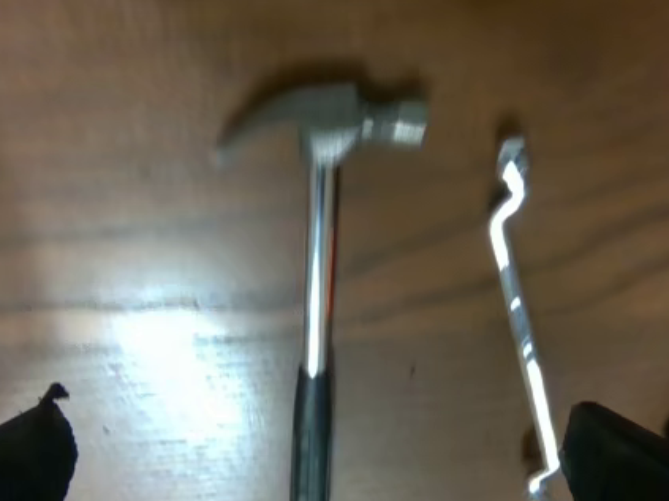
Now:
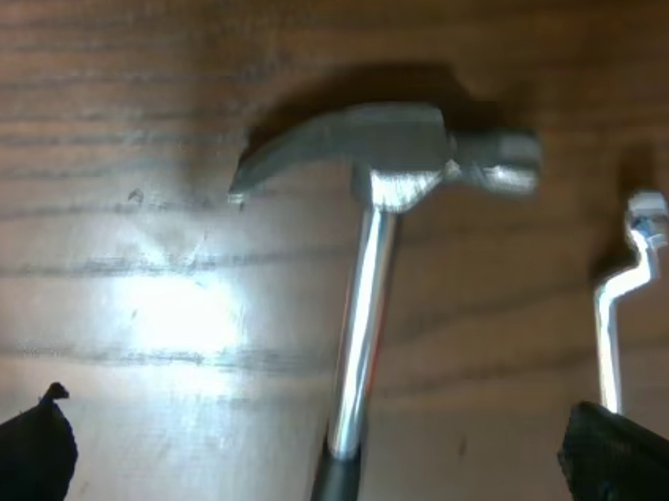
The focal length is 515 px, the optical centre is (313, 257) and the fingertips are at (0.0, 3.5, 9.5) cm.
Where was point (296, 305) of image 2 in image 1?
[268, 251]
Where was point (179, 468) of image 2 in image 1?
[186, 403]
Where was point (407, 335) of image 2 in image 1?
[355, 271]
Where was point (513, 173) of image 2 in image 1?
[408, 126]
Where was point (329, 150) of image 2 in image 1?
[280, 122]
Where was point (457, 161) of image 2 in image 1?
[371, 121]
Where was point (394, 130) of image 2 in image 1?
[323, 102]
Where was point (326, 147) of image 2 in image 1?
[277, 119]
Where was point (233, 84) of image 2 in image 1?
[210, 81]
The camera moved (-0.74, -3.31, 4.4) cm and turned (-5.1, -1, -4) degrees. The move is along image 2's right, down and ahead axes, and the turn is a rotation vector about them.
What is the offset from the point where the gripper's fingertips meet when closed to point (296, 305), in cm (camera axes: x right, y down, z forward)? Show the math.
Match in image 1: (268, 251)
Lens distortion: small
Corrected for the turn = (268, 251) rotated by (5.1, 1, 4) degrees = (279, 202)
Shift in y = 202 - 305 = -103 px
Pixels from centre = 202 - 257 = -55 px
Depth = (focal length · move down - pixels from centre · move ahead) / shift = (515 · (-3.31) - (-55) · 4.4) / (-103) = (-1704.65 - (-242)) / (-103) = -1462.65 / (-103) = 14.2 cm
Right of the camera = (x - centre x) · depth / focal length = (296 - 313) · 14.2 / 515 = -0.5 cm
Down from the camera = (y - centre y) · depth / focal length = (305 - 257) · 14.2 / 515 = 1.3 cm
From the fingertips = (right, down, depth) - fingertips = (-0.5, 1.3, 14.2) - (0.0, 3.5, 9.5) = (-0.5, -2.2, 4.7) cm
Would closing now pinch that exact spot? no
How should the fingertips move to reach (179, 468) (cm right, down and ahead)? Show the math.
Match in image 1: (186, 403)
Lens distortion: small
Corrected for the turn = (186, 403) rotated by (5.1, 1, 4) degrees = (190, 346)
Shift in y = 346 - 468 = -122 px
Pixels from centre = 346 - 257 = 89 px
Depth = (focal length · move down - pixels from centre · move ahead) / shift = (515 · (-3.31) - 89 · 4.4) / (-122) = (-1704.65 - 391.6) / (-122) = -2096.25 / (-122) = 17.2 cm
Right of the camera = (x - centre x) · depth / focal length = (179 - 313) · 17.2 / 515 = -4.5 cm
Down from the camera = (y - centre y) · depth / focal length = (468 - 257) · 17.2 / 515 = 7.0 cm
From the fingertips = (right, down, depth) - fingertips = (-4.5, 7.0, 17.2) - (0.0, 3.5, 9.5) = (-4.5, 3.5, 7.7) cm
Would closing now pinch that exact spot? no
